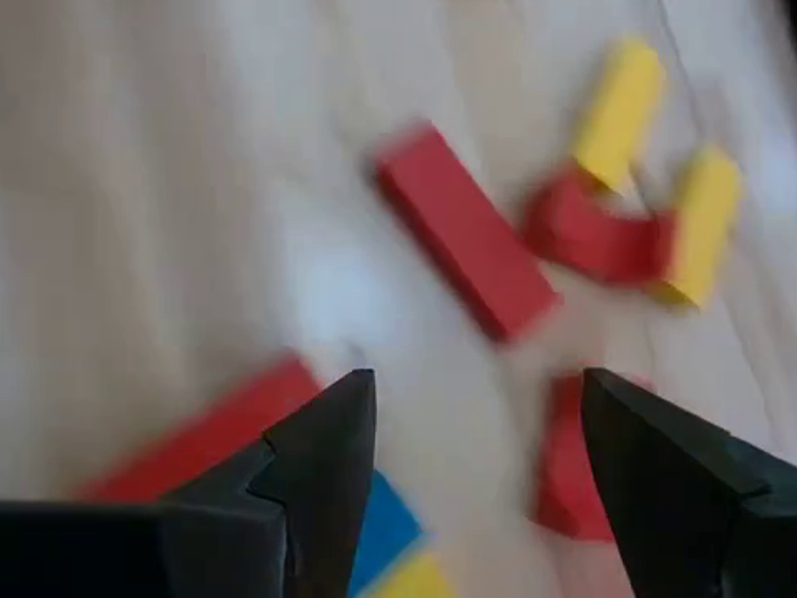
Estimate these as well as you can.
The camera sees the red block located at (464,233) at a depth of 207 millimeters.
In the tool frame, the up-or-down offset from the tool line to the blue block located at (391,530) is 80 millimeters down.
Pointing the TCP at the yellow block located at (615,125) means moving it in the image up.
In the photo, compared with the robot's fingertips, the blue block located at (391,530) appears lower.
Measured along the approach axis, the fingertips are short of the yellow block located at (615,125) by 154 millimeters.
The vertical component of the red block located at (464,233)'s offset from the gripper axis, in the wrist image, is 7 millimeters up.
